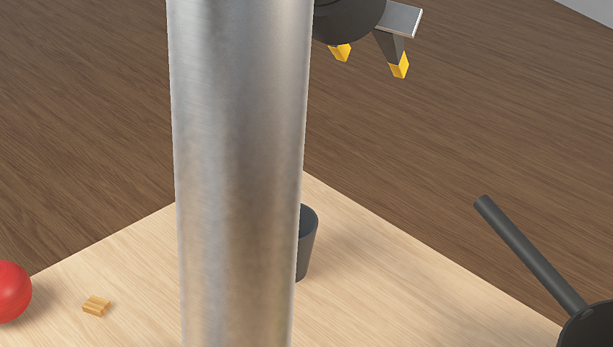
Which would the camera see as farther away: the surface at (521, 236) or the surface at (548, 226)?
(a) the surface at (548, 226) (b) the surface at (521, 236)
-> (a) the surface at (548, 226)
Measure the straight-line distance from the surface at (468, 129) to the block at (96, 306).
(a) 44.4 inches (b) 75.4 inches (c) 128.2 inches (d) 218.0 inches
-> (b) 75.4 inches
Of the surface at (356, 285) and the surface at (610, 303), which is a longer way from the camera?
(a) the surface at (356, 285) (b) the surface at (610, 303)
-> (a) the surface at (356, 285)
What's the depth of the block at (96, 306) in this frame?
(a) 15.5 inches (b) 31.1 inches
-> (b) 31.1 inches
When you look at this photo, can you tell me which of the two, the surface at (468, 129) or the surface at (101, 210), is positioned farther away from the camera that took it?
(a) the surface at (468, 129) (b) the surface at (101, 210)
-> (a) the surface at (468, 129)
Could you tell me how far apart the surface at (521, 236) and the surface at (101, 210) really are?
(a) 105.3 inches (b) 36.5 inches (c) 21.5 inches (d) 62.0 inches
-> (d) 62.0 inches
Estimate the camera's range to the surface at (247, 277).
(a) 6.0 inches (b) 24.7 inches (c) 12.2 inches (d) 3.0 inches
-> (c) 12.2 inches
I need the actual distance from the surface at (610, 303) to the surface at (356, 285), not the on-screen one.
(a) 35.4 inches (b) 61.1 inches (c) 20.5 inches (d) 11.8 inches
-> (d) 11.8 inches
